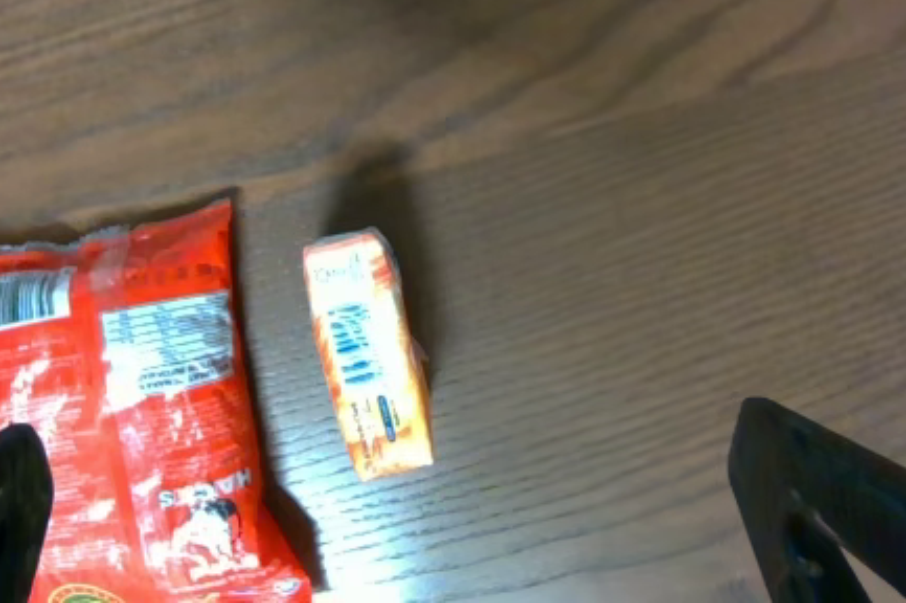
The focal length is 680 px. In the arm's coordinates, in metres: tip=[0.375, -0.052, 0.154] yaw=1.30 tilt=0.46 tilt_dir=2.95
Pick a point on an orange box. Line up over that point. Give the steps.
Orange box: at (363, 338)
Where the gripper would land: (387, 349)
Offset right in the picture ≈ -0.008 m
Offset up in the picture ≈ 0.003 m
Picture right, in the arm's axes = (cos(yaw), sin(yaw)) = (cos(1.30), sin(1.30)) = (0.267, 0.964)
Picture up, in the arm's axes = (-sin(yaw), cos(yaw)) = (-0.964, 0.267)
Move = offset right × picture right + offset up × picture up = -0.008 × (0.267, 0.964) + 0.003 × (-0.964, 0.267) = (-0.005, -0.007) m
Goal = tip + move = (0.375, -0.052) + (-0.005, -0.007) = (0.370, -0.059) m
Distance to move = √((-0.005)² + (-0.007)²) = 0.009 m
Already lined up (within 0.02 m)? 0.009 < 0.02, so yes
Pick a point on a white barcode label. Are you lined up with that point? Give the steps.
White barcode label: at (9, 300)
Where the gripper would land: (387, 349)
Offset right in the picture ≈ -0.133 m
Offset up in the picture ≈ 0.011 m
Picture right, in the arm's axes = (cos(yaw), sin(yaw)) = (cos(1.30), sin(1.30)) = (0.267, 0.964)
Picture up, in the arm's axes = (-sin(yaw), cos(yaw)) = (-0.964, 0.267)
Move = offset right × picture right + offset up × picture up = -0.133 × (0.267, 0.964) + 0.011 × (-0.964, 0.267) = (-0.046, -0.125) m
Goal = tip + move = (0.375, -0.052) + (-0.046, -0.125) = (0.329, -0.177) m
Distance to move = √((-0.046)² + (-0.125)²) = 0.133 m
Lined up (within 0.02 m)? 0.133 ≥ 0.02, so no
